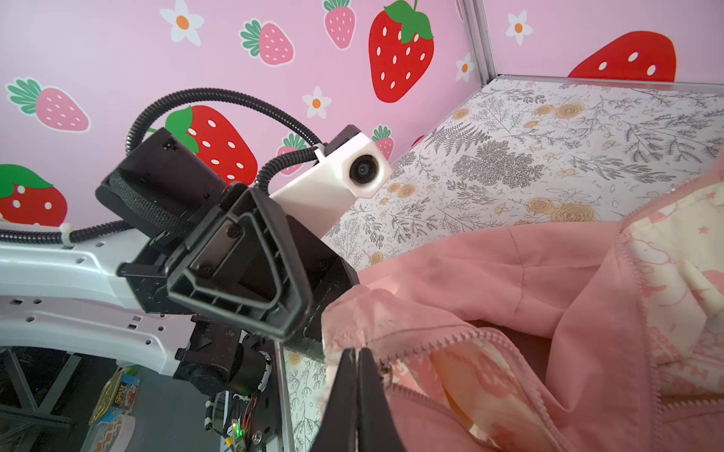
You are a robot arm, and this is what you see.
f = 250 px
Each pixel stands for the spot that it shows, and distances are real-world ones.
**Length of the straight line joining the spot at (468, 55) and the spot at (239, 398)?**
852 mm.

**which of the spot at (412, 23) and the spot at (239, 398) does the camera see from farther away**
The spot at (412, 23).

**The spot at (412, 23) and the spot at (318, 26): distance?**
215 mm.

